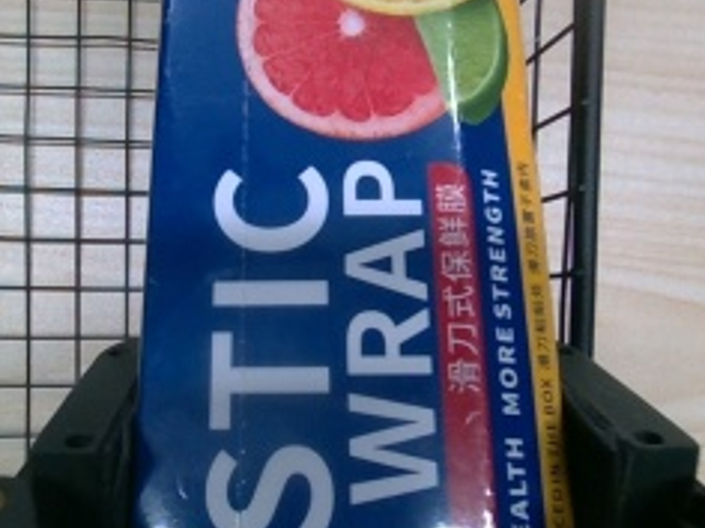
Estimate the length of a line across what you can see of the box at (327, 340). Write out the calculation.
Real size ≈ 5.0 cm
Opposite edges: (144, 340), (554, 340)
Apparent size = 554 - 144 = 410 px
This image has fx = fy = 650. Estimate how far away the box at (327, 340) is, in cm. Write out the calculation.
Distance from the camera = focal length × real size / apparent size = 650 × 5.0 / 410 = 7.9 cm
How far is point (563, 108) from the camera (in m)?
0.18
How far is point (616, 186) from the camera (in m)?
0.19
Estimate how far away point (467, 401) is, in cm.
7.6
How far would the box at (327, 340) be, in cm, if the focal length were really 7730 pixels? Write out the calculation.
Distance from the camera = focal length × real size / apparent size = 7730 × 5.0 / 410 = 94.3 cm
